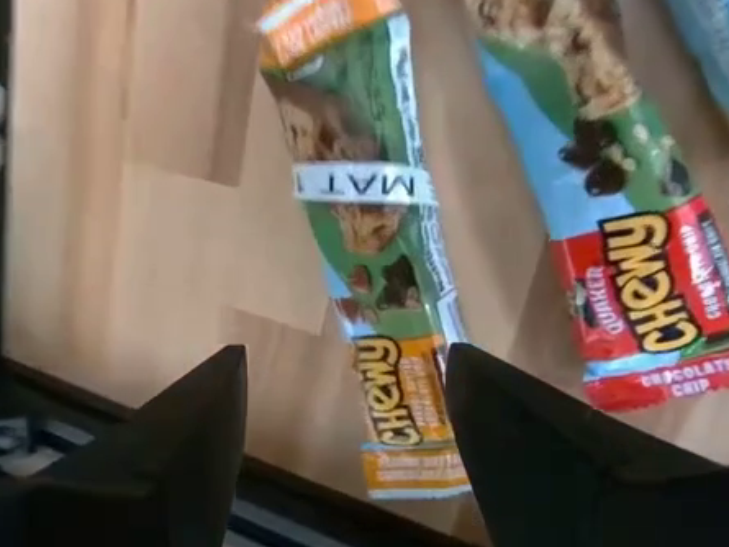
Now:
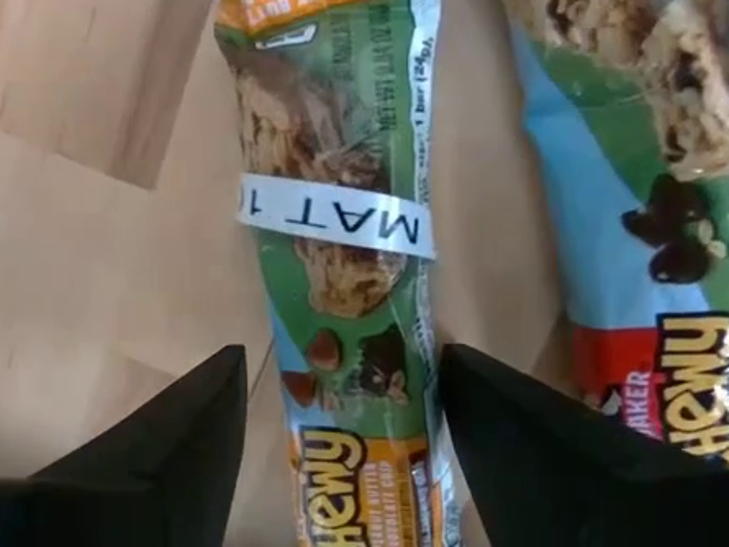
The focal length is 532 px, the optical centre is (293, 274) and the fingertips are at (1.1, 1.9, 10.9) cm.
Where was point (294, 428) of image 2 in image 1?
[348, 339]
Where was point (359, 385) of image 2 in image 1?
[386, 302]
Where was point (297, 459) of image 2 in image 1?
[354, 362]
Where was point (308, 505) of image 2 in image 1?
[367, 395]
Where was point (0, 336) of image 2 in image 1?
[153, 305]
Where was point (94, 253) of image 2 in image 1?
[205, 237]
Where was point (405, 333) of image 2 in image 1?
[414, 260]
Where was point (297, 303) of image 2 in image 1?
[337, 250]
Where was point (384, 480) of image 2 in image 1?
[416, 371]
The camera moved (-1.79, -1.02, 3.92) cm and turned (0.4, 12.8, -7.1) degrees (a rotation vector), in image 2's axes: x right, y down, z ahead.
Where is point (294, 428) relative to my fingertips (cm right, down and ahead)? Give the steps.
In image 1: (348, 339)
Lens distortion: small
With the camera's turn undone = (348, 339) rotated by (-0.4, -12.8, 7.1) degrees = (220, 342)
Parallax in y = 342 - 428 = -86 px
Pixels from centre = 342 - 274 = 68 px
Depth = (focal length × move down - pixels from centre × move ahead) / parallax = (532 × (-1.02) - 68 × 3.92) / (-86) = (-542.64 - 266.56) / (-86) = -809.2 / (-86) = 9.4 cm
Right of the camera = (x - centre x) × depth / focal length = (294 - 293) × 9.4 / 532 = 0.0 cm
Down from the camera = (y - centre y) × depth / focal length = (428 - 274) × 9.4 / 532 = 2.7 cm
From the fingertips = (right, down, depth) - fingertips = (0.0, 2.7, 9.4) - (1.1, 1.9, 10.9) = (-1.1, 0.8, -1.5) cm
Is that point where the fingertips would close? yes
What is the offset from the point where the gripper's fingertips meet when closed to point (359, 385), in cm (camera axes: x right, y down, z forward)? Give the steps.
In image 1: (386, 302)
Lens distortion: small
With the camera's turn undone = (386, 302) rotated by (-0.4, -12.8, 7.1) degrees = (262, 309)
Parallax in x = 262 - 359 = -97 px
Pixels from centre = 262 - 293 = -31 px
Depth = (focal length × move right - pixels from centre × move ahead) / parallax = (532 × (-1.79) - (-31) × 3.92) / (-97) = (-952.28 - (-121.52)) / (-97) = -830.76 / (-97) = 8.6 cm
Right of the camera = (x - centre x) × depth / focal length = (359 - 293) × 8.6 / 532 = 1.1 cm
Down from the camera = (y - centre y) × depth / focal length = (385 - 274) × 8.6 / 532 = 1.8 cm
From the fingertips = (right, down, depth) - fingertips = (1.1, 1.8, 8.6) - (1.1, 1.9, 10.9) = (0.0, -0.1, -2.3) cm
Is that point where the fingertips would close? yes
